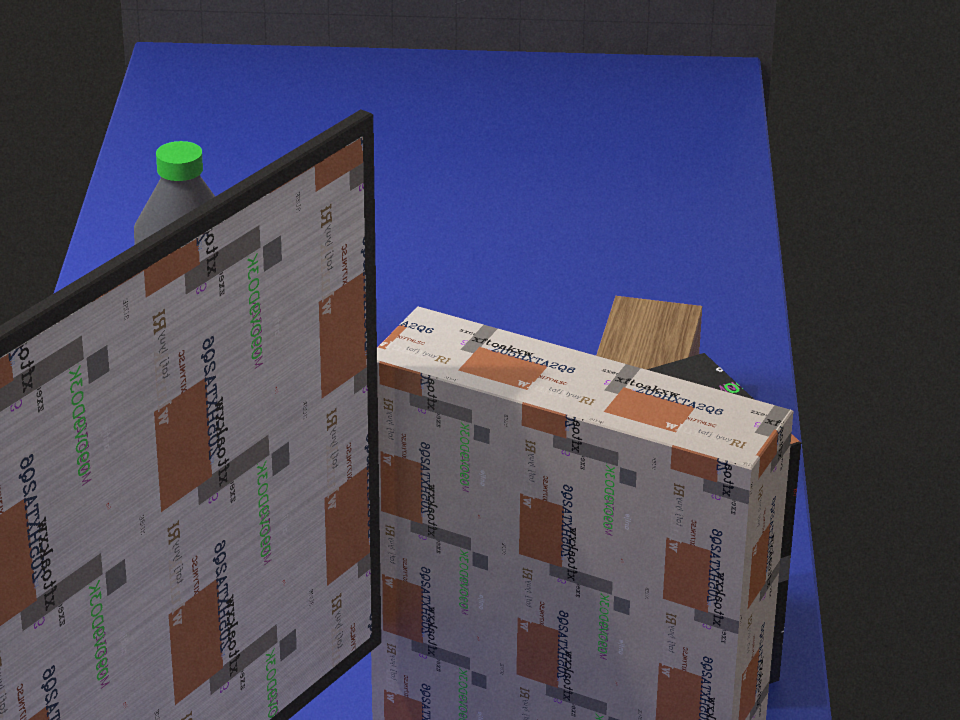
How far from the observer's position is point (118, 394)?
1.18 meters

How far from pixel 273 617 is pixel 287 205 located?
9.14 inches

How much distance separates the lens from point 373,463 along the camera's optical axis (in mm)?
1376

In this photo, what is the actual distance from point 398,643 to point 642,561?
17.7 centimetres

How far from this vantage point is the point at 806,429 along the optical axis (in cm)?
340.9

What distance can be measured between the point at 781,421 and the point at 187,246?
1.049 feet

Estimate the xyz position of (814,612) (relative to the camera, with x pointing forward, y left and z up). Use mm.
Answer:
(1634, -206, -156)

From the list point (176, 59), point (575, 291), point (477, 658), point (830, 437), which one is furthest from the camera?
point (830, 437)

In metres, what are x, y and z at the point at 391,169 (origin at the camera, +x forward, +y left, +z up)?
(2.094, 0.070, 0.150)

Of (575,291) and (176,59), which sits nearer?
(575,291)

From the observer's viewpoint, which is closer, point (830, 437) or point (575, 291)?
point (575, 291)

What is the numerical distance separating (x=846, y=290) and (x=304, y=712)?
2.25 metres

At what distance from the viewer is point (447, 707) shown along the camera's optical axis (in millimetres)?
1460

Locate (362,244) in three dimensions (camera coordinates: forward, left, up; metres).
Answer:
(1.297, 0.057, 0.056)

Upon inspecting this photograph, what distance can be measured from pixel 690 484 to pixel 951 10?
128.90 inches

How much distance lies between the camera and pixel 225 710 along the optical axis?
133.8 centimetres

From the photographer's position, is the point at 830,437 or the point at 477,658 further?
the point at 830,437

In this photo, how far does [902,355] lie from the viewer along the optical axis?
355.6 cm

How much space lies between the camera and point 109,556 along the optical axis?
1.21 meters

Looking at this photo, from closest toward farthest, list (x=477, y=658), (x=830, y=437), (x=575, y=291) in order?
(x=477, y=658) → (x=575, y=291) → (x=830, y=437)

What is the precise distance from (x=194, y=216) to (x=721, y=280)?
834 mm

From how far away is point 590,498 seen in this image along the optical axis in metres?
1.34

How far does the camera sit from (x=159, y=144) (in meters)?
2.12
